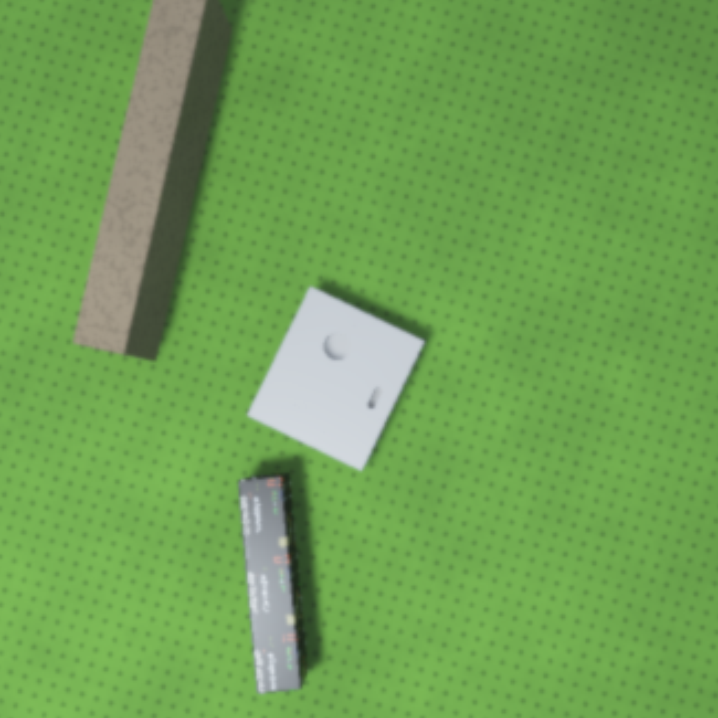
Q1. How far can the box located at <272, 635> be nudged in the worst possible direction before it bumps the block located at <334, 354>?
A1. approximately 25 millimeters

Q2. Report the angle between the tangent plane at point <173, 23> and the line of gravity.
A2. approximately 90°

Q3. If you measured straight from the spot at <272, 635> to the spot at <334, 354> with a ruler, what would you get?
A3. approximately 194 millimeters

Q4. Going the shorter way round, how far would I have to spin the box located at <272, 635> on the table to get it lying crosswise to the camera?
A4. approximately 84°

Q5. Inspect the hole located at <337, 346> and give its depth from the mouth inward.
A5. approximately 8 millimeters

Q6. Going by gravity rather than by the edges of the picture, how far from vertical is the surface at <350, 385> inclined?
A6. approximately 90°

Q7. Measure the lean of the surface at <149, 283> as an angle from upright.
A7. approximately 2°

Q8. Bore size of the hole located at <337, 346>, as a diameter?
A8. approximately 19 millimeters

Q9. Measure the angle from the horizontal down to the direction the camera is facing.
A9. approximately 85°

